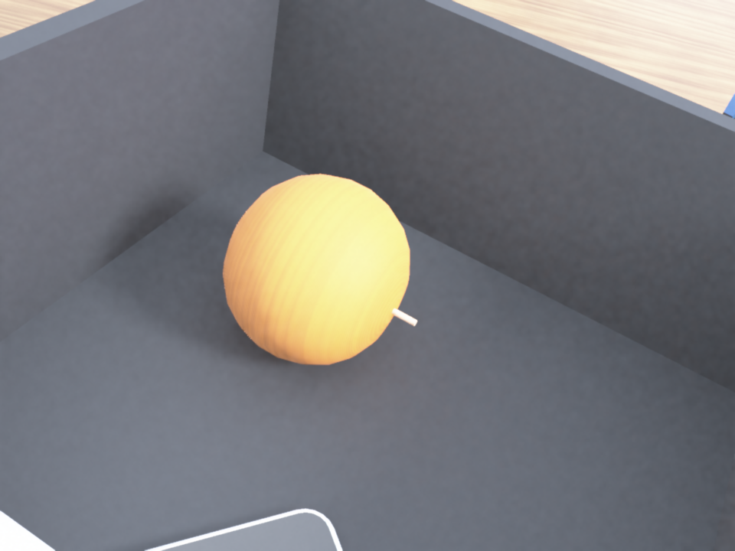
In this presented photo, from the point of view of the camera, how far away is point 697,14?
2.339ft

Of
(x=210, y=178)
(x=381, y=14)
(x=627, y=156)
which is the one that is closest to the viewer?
(x=627, y=156)

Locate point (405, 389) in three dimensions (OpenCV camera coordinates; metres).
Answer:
(0.016, 0.048, 0.326)

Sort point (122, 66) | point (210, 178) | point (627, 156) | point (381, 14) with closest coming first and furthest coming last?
1. point (122, 66)
2. point (627, 156)
3. point (381, 14)
4. point (210, 178)

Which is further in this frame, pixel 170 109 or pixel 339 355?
pixel 170 109

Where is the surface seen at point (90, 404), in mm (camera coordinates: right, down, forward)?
(-106, 49, 292)

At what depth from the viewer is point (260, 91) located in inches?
15.55

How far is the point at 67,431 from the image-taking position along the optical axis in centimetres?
28.3

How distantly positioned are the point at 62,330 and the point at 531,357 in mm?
206

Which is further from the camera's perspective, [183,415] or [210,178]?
[210,178]

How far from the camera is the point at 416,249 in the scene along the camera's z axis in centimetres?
39.3

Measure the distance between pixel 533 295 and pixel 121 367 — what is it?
200 millimetres

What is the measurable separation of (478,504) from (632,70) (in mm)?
428

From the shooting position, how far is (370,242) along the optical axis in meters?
0.282

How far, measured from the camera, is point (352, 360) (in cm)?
33.2

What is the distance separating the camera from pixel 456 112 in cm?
35.4

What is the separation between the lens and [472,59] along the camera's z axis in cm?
33.5

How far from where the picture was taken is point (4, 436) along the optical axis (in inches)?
10.88

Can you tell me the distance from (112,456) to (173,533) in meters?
0.038

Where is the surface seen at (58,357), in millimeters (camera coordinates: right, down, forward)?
(-123, 33, 305)

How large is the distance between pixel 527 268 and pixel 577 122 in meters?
0.084

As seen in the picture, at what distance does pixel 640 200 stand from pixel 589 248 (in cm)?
3.6

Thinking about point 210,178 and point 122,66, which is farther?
point 210,178
